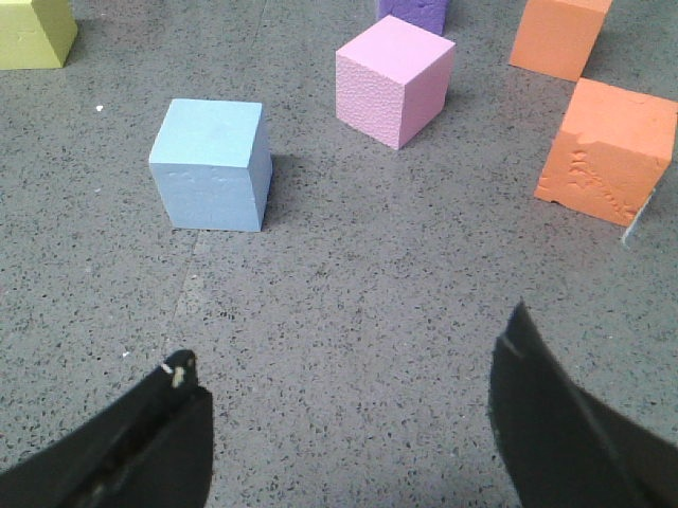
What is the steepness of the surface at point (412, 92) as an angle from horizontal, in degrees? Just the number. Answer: 90
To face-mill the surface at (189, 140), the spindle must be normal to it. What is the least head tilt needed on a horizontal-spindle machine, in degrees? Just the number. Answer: 89
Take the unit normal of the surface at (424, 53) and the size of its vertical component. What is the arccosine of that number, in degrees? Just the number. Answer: 2
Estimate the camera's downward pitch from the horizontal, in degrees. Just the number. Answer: 54
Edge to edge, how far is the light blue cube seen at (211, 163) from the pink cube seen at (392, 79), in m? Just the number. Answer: 0.071
